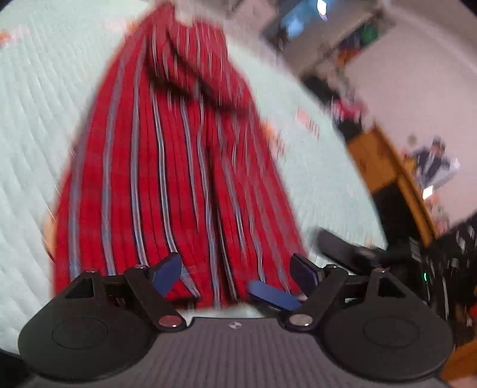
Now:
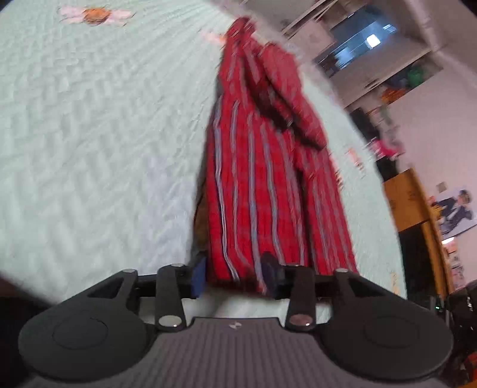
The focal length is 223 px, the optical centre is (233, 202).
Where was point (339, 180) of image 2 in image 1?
[281, 146]
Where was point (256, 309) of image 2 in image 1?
hidden
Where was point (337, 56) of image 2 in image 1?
[286, 27]
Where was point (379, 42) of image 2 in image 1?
[327, 6]
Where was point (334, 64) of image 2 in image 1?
[285, 36]
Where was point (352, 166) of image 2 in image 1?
[303, 131]
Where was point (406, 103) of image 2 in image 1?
[363, 62]
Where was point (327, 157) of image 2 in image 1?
[258, 123]
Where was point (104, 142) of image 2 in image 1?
out of view
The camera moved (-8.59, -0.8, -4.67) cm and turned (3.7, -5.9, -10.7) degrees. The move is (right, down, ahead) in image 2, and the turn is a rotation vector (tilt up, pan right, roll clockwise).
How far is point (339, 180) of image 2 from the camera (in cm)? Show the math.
Same point in image 1: (281, 146)
Lens distortion: too large to triangulate
Depth by eye: about 45.4 cm
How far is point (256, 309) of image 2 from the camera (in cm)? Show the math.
Same point in image 1: hidden, so can't triangulate
Depth by eye: about 17.6 cm
